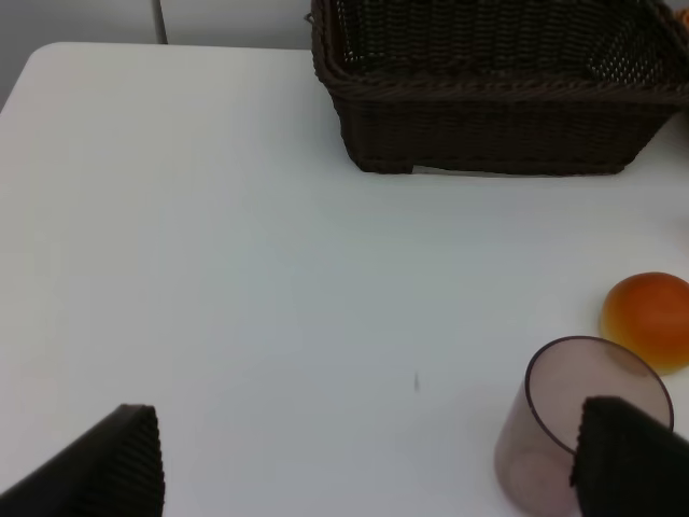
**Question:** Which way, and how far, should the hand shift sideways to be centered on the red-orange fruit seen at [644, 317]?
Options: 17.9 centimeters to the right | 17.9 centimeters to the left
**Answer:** 17.9 centimeters to the right

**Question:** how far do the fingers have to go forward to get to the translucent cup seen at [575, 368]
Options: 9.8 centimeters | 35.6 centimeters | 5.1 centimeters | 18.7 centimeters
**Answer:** 18.7 centimeters

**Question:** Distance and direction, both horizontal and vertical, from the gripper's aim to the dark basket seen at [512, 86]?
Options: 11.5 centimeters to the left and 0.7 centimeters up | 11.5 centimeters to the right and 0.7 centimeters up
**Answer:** 11.5 centimeters to the right and 0.7 centimeters up

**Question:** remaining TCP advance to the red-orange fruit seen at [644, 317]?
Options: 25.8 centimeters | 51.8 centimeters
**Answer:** 25.8 centimeters

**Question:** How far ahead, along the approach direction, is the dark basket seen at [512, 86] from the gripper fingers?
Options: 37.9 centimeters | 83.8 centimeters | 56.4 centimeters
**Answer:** 37.9 centimeters

